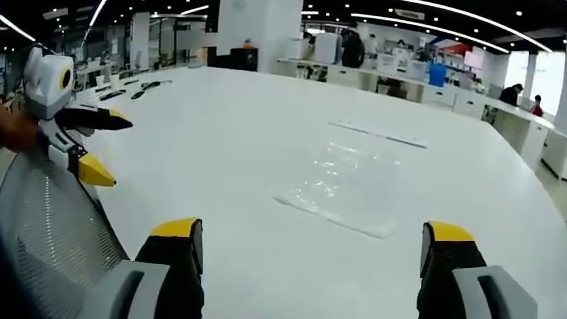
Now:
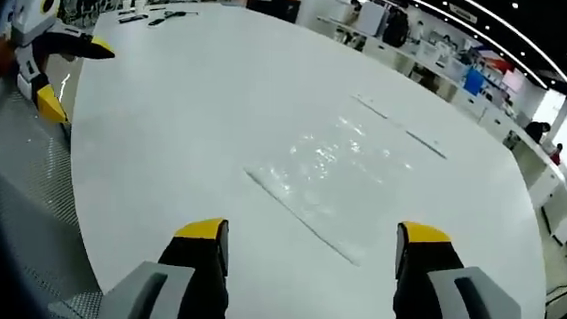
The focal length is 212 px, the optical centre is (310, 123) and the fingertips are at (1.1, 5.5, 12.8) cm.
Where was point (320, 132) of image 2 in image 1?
[318, 157]
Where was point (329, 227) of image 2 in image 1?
[358, 220]
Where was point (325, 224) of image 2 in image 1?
[353, 219]
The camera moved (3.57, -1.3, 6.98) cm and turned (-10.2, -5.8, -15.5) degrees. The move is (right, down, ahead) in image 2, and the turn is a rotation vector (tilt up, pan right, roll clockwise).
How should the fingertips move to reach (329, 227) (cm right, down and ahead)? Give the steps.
In image 1: (358, 220)
Lens distortion: small
With the camera's turn undone = (358, 220) rotated by (10.2, 5.8, 15.5) degrees = (355, 191)
Disparity in y = 191 - 227 = -36 px
Pixels from centre = 191 - 123 = 68 px
Depth = (focal length * move down - pixels from centre * move ahead) / disparity = (212 * (-1.3) - 68 * 6.98) / (-36) = (-275.6 - 474.64) / (-36) = -750.24 / (-36) = 20.8 cm
Right of the camera ~ 2.1 cm
Down from the camera ~ 11.2 cm
From the fingertips = (right, down, depth) - fingertips = (2.1, 11.2, 20.8) - (1.1, 5.5, 12.8) = (1.0, 5.7, 8.0) cm
Is that point where the fingertips would close? no
